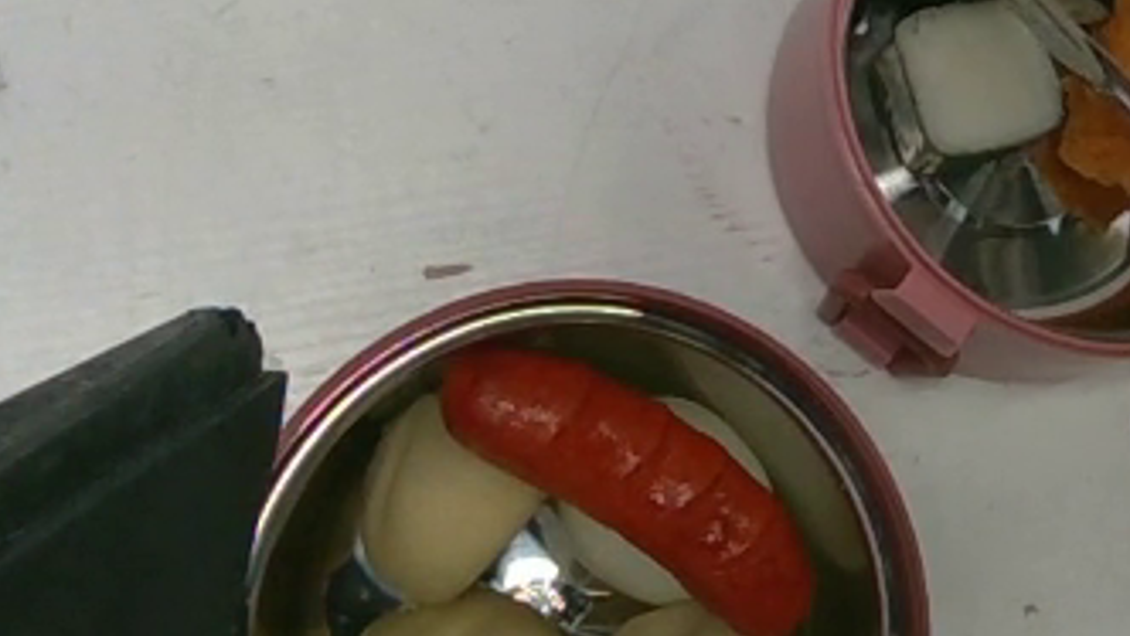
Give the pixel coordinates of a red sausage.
(624, 484)
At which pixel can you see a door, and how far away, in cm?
no door in view
